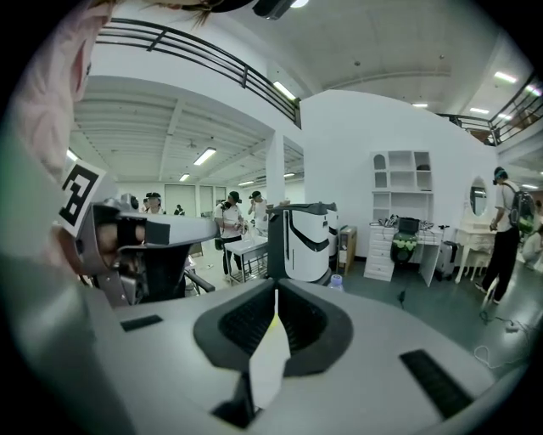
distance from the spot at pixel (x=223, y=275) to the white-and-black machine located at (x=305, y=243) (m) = 1.76
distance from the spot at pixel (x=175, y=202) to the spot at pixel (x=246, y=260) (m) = 5.35
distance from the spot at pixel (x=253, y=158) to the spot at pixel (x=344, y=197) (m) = 2.83
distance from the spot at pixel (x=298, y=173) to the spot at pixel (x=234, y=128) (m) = 3.39
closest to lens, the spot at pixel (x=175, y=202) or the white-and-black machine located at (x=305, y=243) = white-and-black machine located at (x=305, y=243)
